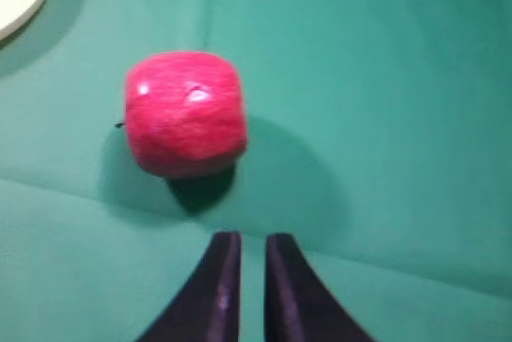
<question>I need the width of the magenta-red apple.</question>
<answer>Around 2.6 inches, I'd say.</answer>
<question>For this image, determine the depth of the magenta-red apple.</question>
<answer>10.9 inches, roughly.</answer>
